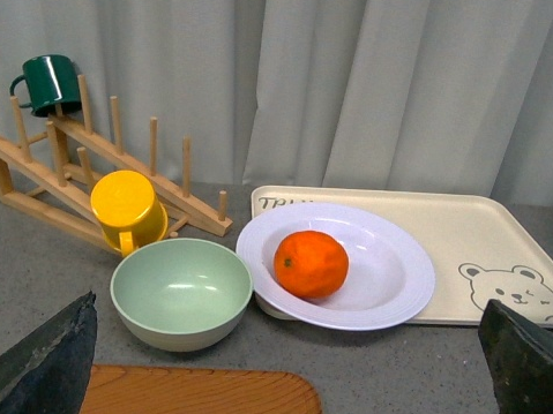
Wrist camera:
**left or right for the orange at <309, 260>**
right

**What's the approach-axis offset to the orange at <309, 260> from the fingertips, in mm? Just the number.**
323

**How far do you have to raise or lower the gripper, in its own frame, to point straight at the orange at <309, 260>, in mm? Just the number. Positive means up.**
-202

